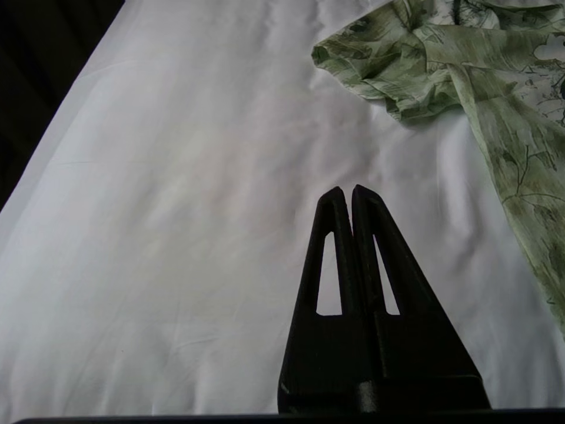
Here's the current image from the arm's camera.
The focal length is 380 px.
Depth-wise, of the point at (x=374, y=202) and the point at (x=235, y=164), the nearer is the point at (x=374, y=202).
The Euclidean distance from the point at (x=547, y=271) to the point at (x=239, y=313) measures 0.245m.
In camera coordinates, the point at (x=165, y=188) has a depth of 0.346m.
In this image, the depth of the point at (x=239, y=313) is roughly 0.299m.
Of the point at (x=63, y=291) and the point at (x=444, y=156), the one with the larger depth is the point at (x=444, y=156).
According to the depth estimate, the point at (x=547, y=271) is 0.285m from the camera.
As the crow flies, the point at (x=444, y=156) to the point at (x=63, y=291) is 0.352m.
